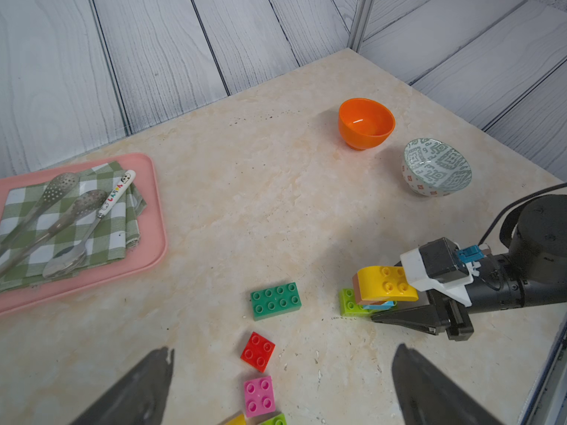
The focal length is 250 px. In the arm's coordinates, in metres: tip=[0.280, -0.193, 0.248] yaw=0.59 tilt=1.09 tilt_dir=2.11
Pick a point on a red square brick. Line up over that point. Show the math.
Red square brick: pixel (257, 352)
Going straight down, the gripper lands at: (258, 387)
Gap right in the image ≈ -0.002 m
Gap up in the image ≈ 0.034 m
Image right, in the arm's axes = (cos(yaw), sin(yaw)) = (cos(0.59), sin(0.59)) = (0.831, 0.556)
Image up, in the arm's axes = (-sin(yaw), cos(yaw)) = (-0.556, 0.831)
Move = gap right · image right + gap up · image up = -0.002 · (0.831, 0.556) + 0.034 · (-0.556, 0.831) = (-0.021, 0.027) m
Goal = tip + move = (0.280, -0.193) + (-0.021, 0.027) = (0.259, -0.166) m
Distance to move = √((-0.021)² + 0.027²) = 0.034 m
Lined up already (within 0.02 m)? 0.034 ≥ 0.02, so no
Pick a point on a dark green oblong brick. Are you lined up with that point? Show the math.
Dark green oblong brick: pixel (275, 300)
Going straight down, the gripper lands at: (258, 387)
Gap right in the image ≈ 0.019 m
Gap up in the image ≈ 0.090 m
Image right, in the arm's axes = (cos(yaw), sin(yaw)) = (cos(0.59), sin(0.59)) = (0.831, 0.556)
Image up, in the arm's axes = (-sin(yaw), cos(yaw)) = (-0.556, 0.831)
Move = gap right · image right + gap up · image up = 0.019 · (0.831, 0.556) + 0.090 · (-0.556, 0.831) = (-0.034, 0.085) m
Goal = tip + move = (0.280, -0.193) + (-0.034, 0.085) = (0.246, -0.108) m
Distance to move = √((-0.034)² + 0.085²) = 0.092 m
Lined up (within 0.02 m)? 0.092 ≥ 0.02, so no
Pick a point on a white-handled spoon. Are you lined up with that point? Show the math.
White-handled spoon: pixel (115, 193)
Going straight down, the gripper lands at: (258, 387)
Gap right in the image ≈ -0.222 m
Gap up in the image ≈ 0.227 m
Image right, in the arm's axes = (cos(yaw), sin(yaw)) = (cos(0.59), sin(0.59)) = (0.831, 0.556)
Image up, in the arm's axes = (-sin(yaw), cos(yaw)) = (-0.556, 0.831)
Move = gap right · image right + gap up · image up = -0.222 · (0.831, 0.556) + 0.227 · (-0.556, 0.831) = (-0.311, 0.065) m
Goal = tip + move = (0.280, -0.193) + (-0.311, 0.065) = (-0.031, -0.128) m
Distance to move = √((-0.311)² + 0.065²) = 0.318 m
Lined up (within 0.02 m)? 0.318 ≥ 0.02, so no
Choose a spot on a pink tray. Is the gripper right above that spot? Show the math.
Pink tray: pixel (151, 230)
Going straight down, the gripper lands at: (258, 387)
Gap right in the image ≈ -0.165 m
Gap up in the image ≈ 0.184 m
Image right, in the arm's axes = (cos(yaw), sin(yaw)) = (cos(0.59), sin(0.59)) = (0.831, 0.556)
Image up, in the arm's axes = (-sin(yaw), cos(yaw)) = (-0.556, 0.831)
Move = gap right · image right + gap up · image up = -0.165 · (0.831, 0.556) + 0.184 · (-0.556, 0.831) = (-0.239, 0.061) m
Goal = tip + move = (0.280, -0.193) + (-0.239, 0.061) = (0.041, -0.132) m
Distance to move = √((-0.239)² + 0.061²) = 0.247 m
Lined up (within 0.02 m)? 0.247 ≥ 0.02, so no
